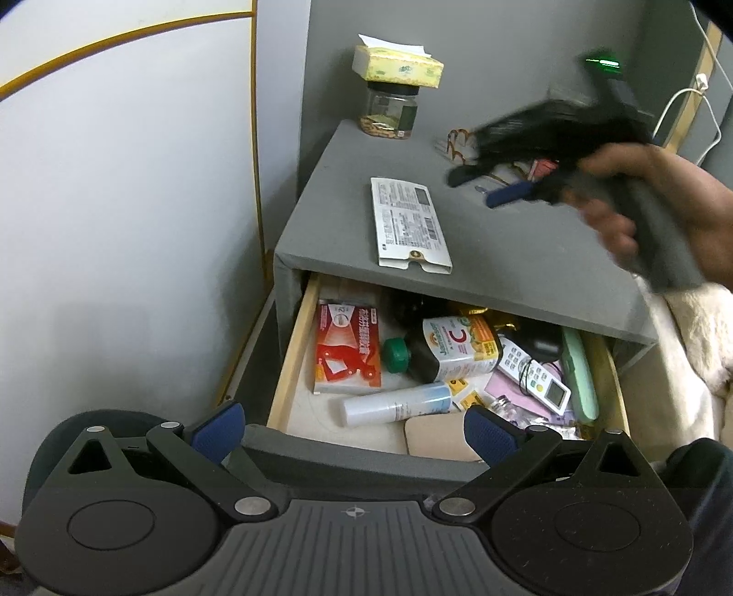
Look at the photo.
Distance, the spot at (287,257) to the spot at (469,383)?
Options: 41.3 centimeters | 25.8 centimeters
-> 25.8 centimeters
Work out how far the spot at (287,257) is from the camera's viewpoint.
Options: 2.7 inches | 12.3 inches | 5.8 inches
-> 12.3 inches
